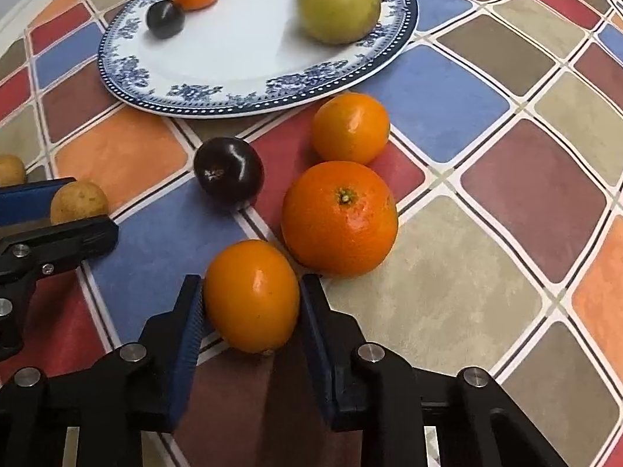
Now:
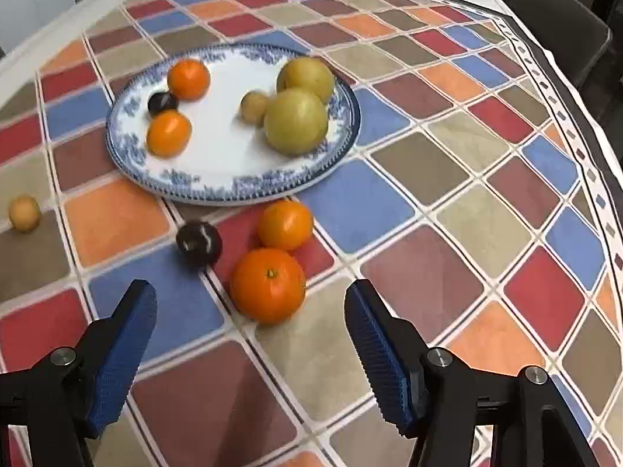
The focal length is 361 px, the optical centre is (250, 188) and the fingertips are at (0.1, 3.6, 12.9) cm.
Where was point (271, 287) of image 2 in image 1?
[349, 218]
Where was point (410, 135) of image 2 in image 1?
[475, 18]
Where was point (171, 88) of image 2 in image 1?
out of view
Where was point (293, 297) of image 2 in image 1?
[383, 228]
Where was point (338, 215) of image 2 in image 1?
[415, 112]
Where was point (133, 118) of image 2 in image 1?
[131, 40]
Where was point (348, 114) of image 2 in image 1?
out of view
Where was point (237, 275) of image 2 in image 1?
[291, 209]
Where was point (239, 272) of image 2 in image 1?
[294, 204]
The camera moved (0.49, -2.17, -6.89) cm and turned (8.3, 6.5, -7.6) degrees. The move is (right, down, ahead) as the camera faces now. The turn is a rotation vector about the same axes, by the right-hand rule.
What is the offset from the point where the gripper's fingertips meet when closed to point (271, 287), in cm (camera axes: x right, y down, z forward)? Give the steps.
In image 1: (349, 218)
Lens distortion: small
Corrected for the turn = (349, 218) rotated by (-8.3, -6.5, 7.6) degrees = (300, 281)
Shift in x = 300 - 271 = 29 px
Pixels from centre = 300 - 250 = 50 px
Depth = (focal length * move right - pixels from centre * move ahead) / shift = (361 * 0.49 - 50 * (-6.89)) / 29 = (176.89 - (-344.5)) / 29 = 521.39 / 29 = 18.0 cm
Right of the camera ~ 1.1 cm
Down from the camera ~ 5.1 cm
Offset = (right, down, depth) - fingertips = (1.1, 5.1, 18.0) - (0.1, 3.6, 12.9) = (1.0, 1.5, 5.1) cm
Between the fingers? no
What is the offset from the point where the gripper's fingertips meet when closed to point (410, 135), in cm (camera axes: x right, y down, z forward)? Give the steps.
In image 1: (475, 18)
Lens distortion: too large to triangulate
Estimated depth ~ 29.5 cm
Right of the camera ~ 14.1 cm
Down from the camera ~ -4.7 cm
Offset = (right, down, depth) - fingertips = (14.1, -4.7, 29.5) - (0.1, 3.6, 12.9) = (14.0, -8.3, 16.6) cm
Between the fingers? no
